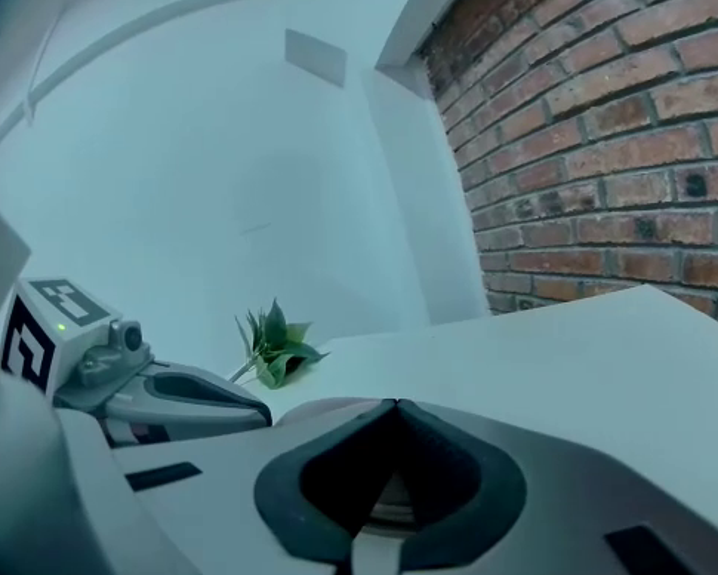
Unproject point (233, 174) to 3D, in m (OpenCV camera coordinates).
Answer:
(-0.380, -0.331, 0.596)

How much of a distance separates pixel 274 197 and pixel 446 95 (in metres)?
0.560

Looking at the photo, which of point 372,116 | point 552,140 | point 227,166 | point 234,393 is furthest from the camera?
point 227,166

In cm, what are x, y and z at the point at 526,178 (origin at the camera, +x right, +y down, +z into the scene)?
(33.5, -22.9, 35.4)

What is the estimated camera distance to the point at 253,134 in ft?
1.938

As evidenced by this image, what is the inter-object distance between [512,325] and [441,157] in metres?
0.505

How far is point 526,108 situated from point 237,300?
843mm

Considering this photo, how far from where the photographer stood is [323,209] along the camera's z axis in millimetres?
647

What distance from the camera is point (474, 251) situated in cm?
58.3

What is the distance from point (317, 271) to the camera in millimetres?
661

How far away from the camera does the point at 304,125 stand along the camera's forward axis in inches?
24.03

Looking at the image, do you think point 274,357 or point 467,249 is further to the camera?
point 467,249

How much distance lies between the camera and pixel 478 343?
257 millimetres

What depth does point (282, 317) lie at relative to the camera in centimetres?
40.4

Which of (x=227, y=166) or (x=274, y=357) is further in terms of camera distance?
(x=227, y=166)

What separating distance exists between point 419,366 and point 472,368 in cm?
6.6

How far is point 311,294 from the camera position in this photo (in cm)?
66.3

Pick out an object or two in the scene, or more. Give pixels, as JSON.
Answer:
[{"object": "case", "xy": [311, 411]}]
